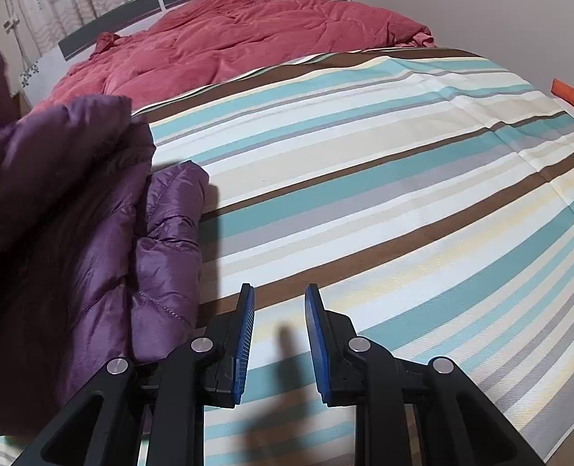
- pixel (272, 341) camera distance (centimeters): 15
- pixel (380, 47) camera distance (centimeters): 57
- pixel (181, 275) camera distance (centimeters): 15
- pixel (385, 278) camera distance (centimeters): 16
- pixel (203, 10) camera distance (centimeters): 137
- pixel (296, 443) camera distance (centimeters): 11
